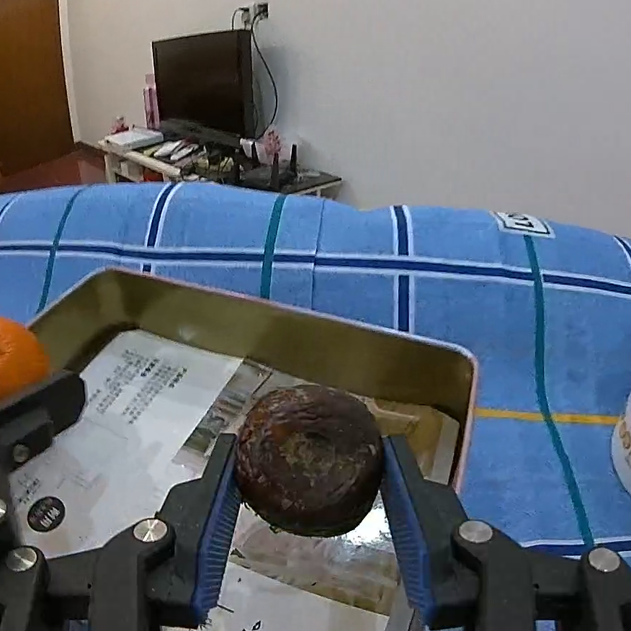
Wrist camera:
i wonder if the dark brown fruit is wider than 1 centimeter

yep

